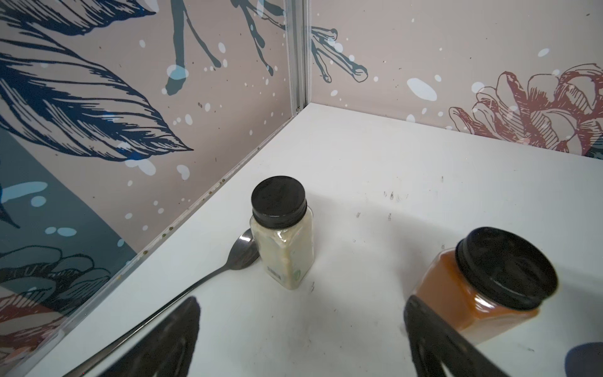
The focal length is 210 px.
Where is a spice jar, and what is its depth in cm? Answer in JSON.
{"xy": [281, 219], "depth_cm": 15.1}
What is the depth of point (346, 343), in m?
0.184
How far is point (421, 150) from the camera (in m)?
0.368
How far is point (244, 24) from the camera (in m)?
0.358
